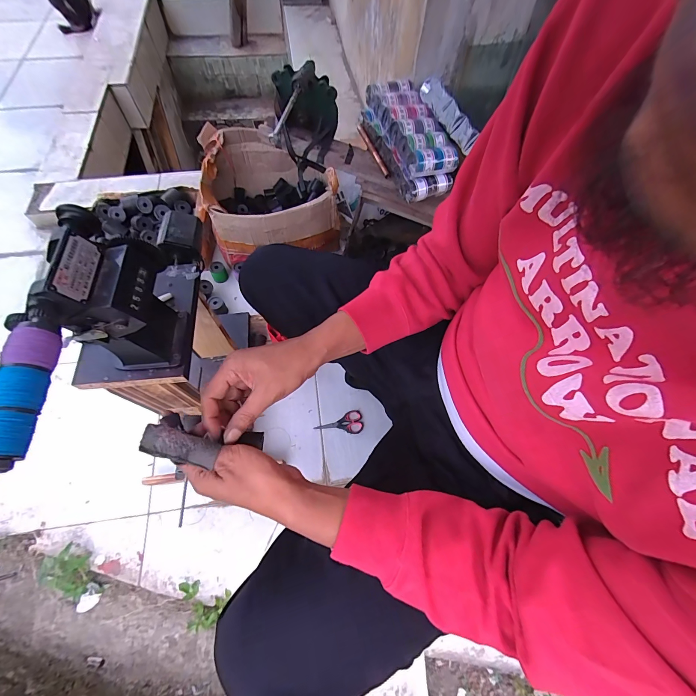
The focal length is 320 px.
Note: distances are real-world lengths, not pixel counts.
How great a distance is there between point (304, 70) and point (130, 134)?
129.6cm

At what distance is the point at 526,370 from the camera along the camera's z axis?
0.252 meters

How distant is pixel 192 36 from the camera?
6.605 ft

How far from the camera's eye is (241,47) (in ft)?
6.619

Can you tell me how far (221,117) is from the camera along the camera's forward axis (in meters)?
2.075

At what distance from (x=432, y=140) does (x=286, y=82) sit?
32.4 centimetres

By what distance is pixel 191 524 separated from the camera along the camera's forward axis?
0.698 meters

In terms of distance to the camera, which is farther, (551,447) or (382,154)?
(382,154)

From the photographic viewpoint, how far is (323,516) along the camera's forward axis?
0.322 m

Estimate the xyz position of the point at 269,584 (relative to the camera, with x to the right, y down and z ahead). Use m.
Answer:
(-0.087, 0.262, 0.351)

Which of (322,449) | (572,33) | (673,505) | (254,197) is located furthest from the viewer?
(254,197)

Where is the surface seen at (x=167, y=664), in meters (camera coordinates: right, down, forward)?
(-0.358, 0.626, 0.628)

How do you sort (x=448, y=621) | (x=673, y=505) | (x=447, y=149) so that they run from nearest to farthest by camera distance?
(x=673, y=505) < (x=448, y=621) < (x=447, y=149)

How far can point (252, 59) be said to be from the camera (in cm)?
203.4

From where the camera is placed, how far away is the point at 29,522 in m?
0.691

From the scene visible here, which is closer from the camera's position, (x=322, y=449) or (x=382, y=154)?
(x=382, y=154)

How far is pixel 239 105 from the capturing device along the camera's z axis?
6.961 ft

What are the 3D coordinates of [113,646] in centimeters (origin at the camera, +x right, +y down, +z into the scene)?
(-47.5, 60.6, 64.2)

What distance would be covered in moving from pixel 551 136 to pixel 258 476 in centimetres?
38.2

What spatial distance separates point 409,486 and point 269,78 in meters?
2.617

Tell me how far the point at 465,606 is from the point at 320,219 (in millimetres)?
860

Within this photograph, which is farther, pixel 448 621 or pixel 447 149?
pixel 447 149

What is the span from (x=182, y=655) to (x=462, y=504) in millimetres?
698
